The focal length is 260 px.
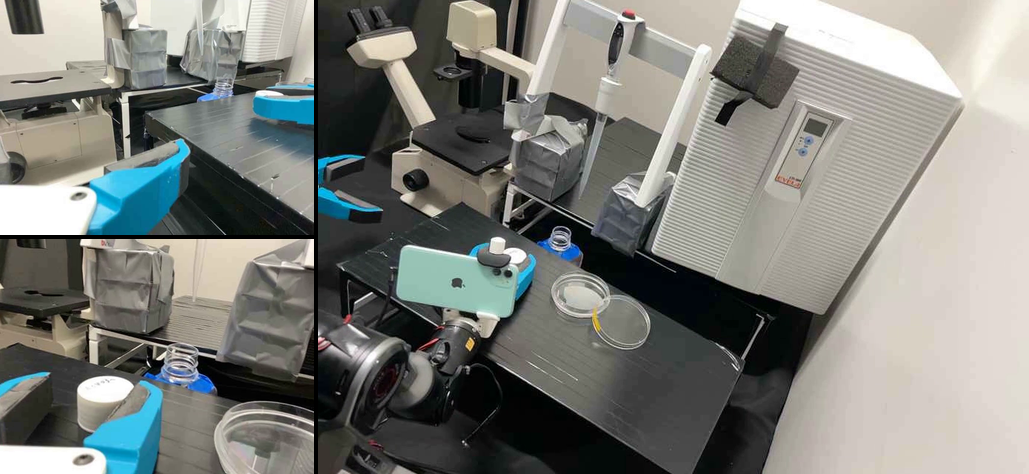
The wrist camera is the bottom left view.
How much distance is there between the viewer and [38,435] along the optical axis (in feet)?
0.57

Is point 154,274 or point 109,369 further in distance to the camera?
point 154,274

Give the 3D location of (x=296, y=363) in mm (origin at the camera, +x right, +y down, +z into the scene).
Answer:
(157, 8, 293)

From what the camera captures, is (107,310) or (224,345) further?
(107,310)

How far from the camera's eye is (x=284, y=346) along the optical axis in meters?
0.29

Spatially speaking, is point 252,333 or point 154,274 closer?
point 252,333

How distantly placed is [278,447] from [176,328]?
0.29m

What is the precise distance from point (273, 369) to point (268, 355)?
19 millimetres

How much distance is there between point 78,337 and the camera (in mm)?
464

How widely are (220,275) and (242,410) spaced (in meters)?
0.71

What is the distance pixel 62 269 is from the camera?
1.09 metres

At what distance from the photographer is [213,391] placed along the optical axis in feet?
0.94

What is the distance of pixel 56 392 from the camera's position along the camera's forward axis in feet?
0.74

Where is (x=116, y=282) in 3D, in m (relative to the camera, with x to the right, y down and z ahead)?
(-0.057, -0.104, 0.379)

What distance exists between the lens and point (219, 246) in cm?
80.7

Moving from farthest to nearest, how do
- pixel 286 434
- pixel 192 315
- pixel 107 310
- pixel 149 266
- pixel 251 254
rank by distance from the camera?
pixel 251 254
pixel 192 315
pixel 107 310
pixel 149 266
pixel 286 434

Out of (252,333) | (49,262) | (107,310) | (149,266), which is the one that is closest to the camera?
(252,333)

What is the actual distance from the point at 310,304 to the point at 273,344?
0.179 feet

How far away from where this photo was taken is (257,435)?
188 mm

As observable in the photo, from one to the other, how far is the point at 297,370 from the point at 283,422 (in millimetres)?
122

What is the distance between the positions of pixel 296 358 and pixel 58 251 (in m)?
1.02

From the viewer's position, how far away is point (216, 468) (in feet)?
0.51

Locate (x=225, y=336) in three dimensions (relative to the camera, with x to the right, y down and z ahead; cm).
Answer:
(8.3, -2.4, 31.8)
